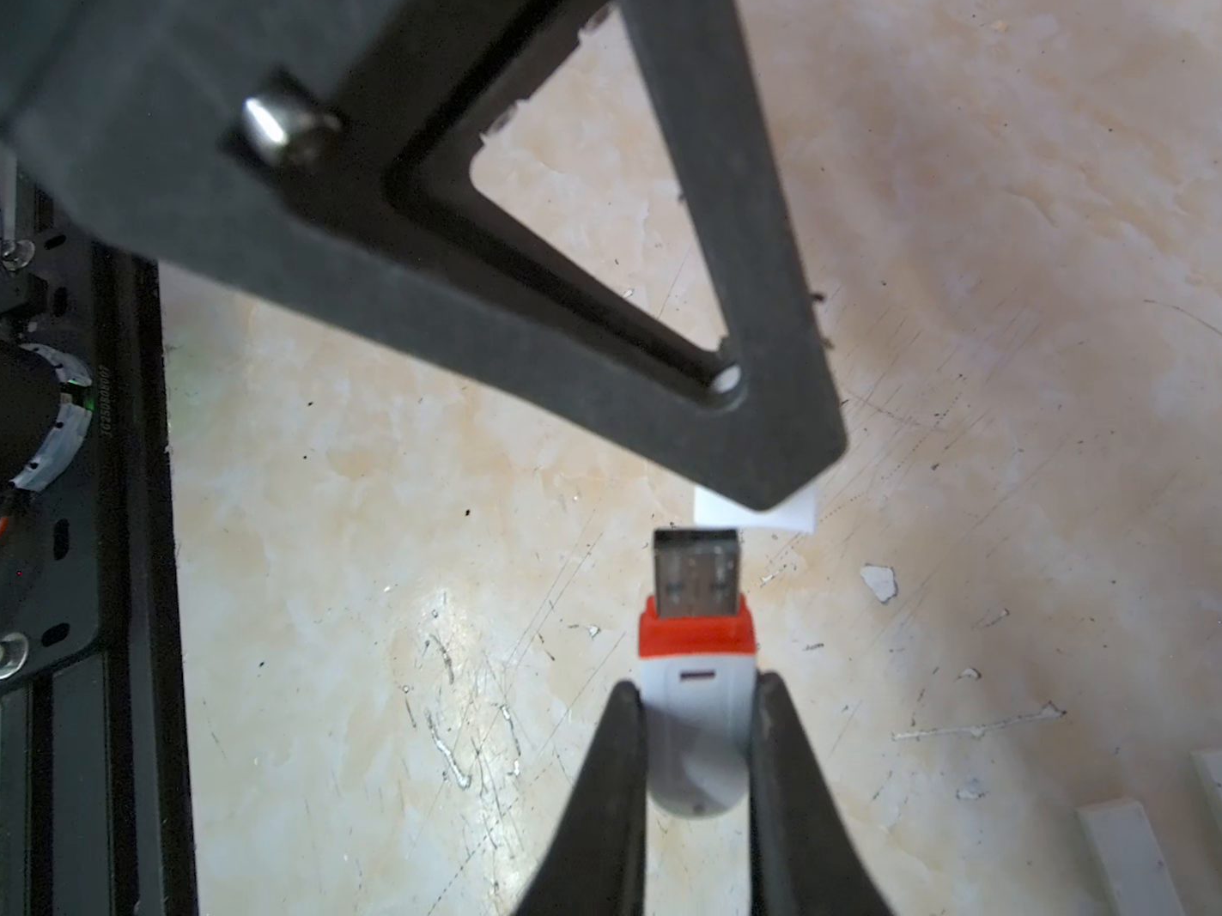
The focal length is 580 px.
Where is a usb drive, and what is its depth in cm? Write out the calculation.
Location: (695, 677)
Edge pixels: (693, 816), (699, 530)
Size in the image = sqrt((699 - 693)^2 + (816 - 530)^2) = 286 px
Actual size: about 4.7 cm
Distance = focal length * actual size / size in the image = 580 * 4.7 / 286 = 9.5 cm
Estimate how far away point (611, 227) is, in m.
0.274
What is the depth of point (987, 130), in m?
0.274
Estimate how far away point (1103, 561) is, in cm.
21.0
